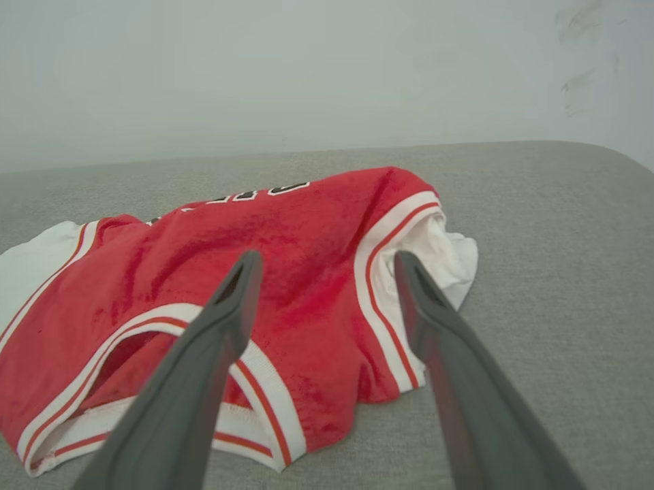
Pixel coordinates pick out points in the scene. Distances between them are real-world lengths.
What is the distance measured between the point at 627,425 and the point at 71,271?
1.178 ft

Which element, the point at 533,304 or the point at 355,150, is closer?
the point at 533,304

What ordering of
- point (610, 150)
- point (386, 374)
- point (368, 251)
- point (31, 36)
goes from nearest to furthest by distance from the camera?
point (386, 374) → point (368, 251) → point (610, 150) → point (31, 36)

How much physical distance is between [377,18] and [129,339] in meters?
0.51

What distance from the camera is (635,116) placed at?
1.748 ft

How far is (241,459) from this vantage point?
0.553 ft

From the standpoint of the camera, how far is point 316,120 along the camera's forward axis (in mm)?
570

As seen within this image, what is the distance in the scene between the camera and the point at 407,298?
0.292ft

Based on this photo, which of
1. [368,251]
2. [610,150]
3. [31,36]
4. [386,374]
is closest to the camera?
[386,374]

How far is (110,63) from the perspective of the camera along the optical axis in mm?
521

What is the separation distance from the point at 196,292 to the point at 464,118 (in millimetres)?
536

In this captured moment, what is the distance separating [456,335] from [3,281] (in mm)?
362

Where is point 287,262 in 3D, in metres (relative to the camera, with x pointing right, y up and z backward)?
(-0.023, -0.010, -0.190)

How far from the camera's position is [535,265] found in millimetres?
249

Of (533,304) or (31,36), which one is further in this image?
(31,36)

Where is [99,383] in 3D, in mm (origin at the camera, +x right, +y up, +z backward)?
(-129, -78, -183)

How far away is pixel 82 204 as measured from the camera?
1.178ft

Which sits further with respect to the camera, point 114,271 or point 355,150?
point 355,150

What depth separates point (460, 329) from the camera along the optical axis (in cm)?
7.6

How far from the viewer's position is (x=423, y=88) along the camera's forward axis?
527 mm

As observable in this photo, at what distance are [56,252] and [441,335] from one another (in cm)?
34.7

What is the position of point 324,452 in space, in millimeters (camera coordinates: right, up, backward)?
(-1, -107, -169)

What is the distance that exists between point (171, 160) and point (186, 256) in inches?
12.36
